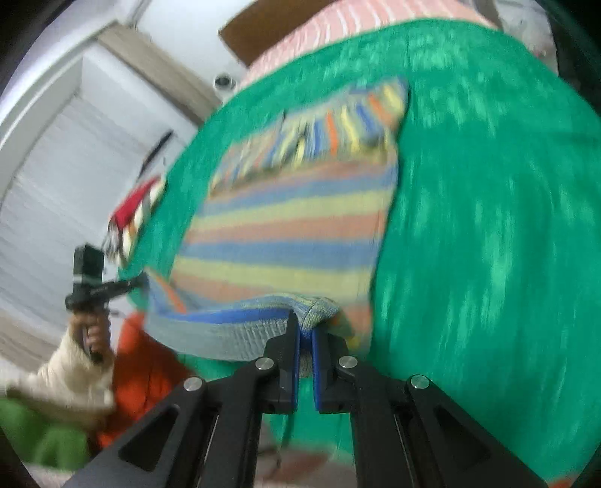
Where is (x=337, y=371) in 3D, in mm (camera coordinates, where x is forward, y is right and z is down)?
(73, 12, 39)

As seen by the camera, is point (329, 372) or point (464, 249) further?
point (464, 249)

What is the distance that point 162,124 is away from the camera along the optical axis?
1887 mm

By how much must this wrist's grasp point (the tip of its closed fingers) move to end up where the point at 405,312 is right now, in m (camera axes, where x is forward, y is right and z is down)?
(0.019, 0.071, 0.002)

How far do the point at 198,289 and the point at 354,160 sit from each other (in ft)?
0.859

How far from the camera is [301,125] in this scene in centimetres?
36.0

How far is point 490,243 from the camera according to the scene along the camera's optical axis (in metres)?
0.129

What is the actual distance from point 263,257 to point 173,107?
107.19 inches

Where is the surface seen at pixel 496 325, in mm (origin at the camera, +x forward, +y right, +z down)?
(106, 124, 44)

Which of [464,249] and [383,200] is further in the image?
[383,200]

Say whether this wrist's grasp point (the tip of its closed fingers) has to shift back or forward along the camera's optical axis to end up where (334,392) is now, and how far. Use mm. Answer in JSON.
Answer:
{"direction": "back", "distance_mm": 64}

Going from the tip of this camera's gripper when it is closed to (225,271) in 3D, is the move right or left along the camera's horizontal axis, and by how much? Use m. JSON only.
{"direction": "left", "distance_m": 0.099}

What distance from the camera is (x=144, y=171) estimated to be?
2.013 m

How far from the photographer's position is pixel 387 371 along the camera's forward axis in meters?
0.138

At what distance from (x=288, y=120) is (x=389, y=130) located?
25.5 centimetres

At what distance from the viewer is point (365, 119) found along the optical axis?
0.269 m

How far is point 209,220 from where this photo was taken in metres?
0.369

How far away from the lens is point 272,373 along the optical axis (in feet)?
0.233

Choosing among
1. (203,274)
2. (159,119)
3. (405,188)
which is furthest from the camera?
(159,119)

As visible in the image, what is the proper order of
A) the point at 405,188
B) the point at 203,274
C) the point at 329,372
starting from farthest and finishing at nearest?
the point at 203,274
the point at 405,188
the point at 329,372

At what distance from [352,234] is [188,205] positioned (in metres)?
0.453

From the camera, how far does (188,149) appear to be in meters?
0.942

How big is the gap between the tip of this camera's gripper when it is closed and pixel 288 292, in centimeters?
8.1

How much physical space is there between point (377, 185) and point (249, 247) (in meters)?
0.158

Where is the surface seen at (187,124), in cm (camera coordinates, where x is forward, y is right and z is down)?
(205.6, -131.4, -151.0)

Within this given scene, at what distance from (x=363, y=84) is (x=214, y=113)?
1.159m

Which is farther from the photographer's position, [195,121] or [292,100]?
[195,121]
